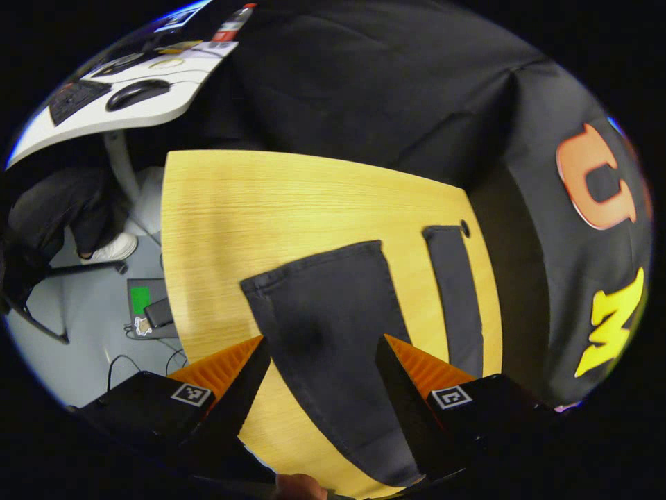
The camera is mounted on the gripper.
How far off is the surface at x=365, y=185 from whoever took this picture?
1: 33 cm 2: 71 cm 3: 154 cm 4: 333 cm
1
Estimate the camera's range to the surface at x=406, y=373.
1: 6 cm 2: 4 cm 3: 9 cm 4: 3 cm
3
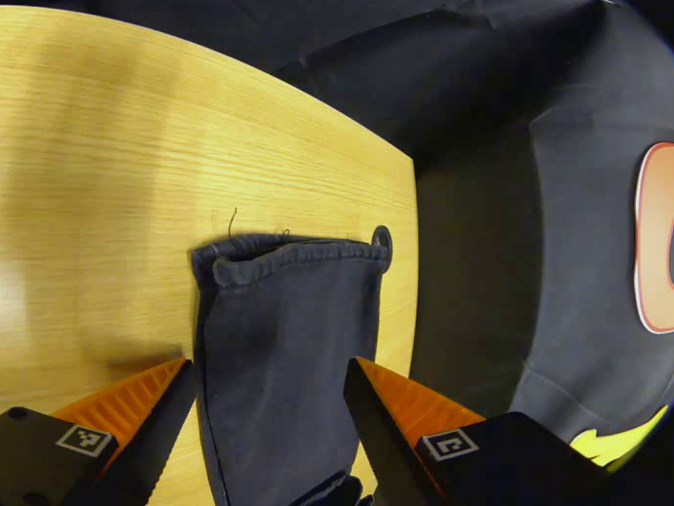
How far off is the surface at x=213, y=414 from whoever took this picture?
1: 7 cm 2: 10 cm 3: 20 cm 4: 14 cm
4
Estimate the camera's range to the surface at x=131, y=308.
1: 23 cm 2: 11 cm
2
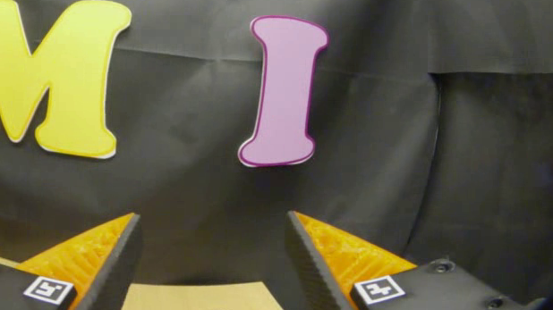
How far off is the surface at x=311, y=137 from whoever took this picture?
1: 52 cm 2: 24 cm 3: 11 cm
1
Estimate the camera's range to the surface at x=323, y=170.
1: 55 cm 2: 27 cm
1
